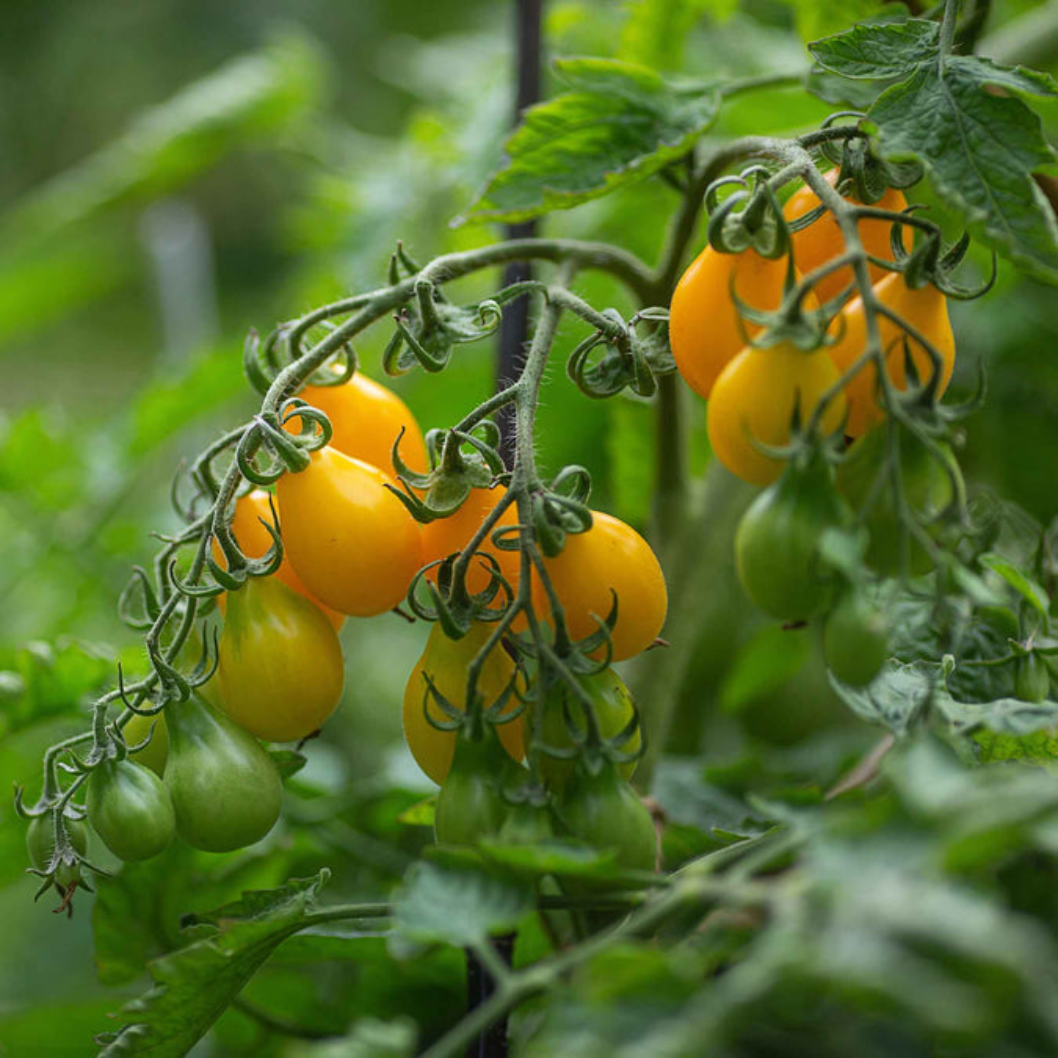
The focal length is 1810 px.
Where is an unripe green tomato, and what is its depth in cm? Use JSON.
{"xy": [218, 779], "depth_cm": 39.4}
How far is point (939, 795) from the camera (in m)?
0.303
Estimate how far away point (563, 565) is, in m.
0.389
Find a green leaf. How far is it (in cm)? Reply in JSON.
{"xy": [596, 140], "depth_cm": 47.3}
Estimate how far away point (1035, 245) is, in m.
0.381
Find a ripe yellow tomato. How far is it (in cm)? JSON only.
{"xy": [348, 533], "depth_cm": 39.6}
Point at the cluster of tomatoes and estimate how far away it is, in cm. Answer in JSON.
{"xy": [306, 665], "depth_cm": 40.7}
